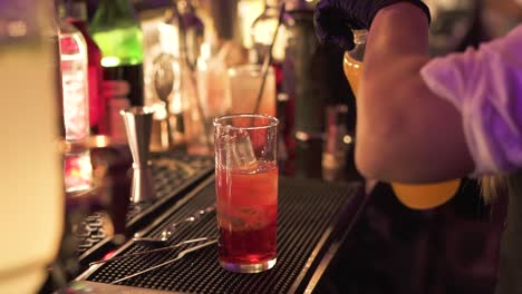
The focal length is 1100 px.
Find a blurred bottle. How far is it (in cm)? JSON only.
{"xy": [400, 190], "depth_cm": 116.0}
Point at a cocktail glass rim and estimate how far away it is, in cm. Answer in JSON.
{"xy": [253, 116], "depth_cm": 112.8}
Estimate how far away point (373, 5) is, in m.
1.041
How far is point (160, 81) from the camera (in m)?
1.438
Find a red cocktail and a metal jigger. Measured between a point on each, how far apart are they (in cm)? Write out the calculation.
Red cocktail: at (247, 195), depth ≈ 109.0 cm
Metal jigger: at (139, 152), depth ≈ 129.6 cm
Gap in the image plane ≈ 13.5 cm
Depth gap = 129.6 - 109.0 = 20.6 cm
Total distance = sqrt(gap in the image plane^2 + depth gap^2) = sqrt(13.5^2 + 20.6^2) = 24.6 cm
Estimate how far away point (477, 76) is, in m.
0.926
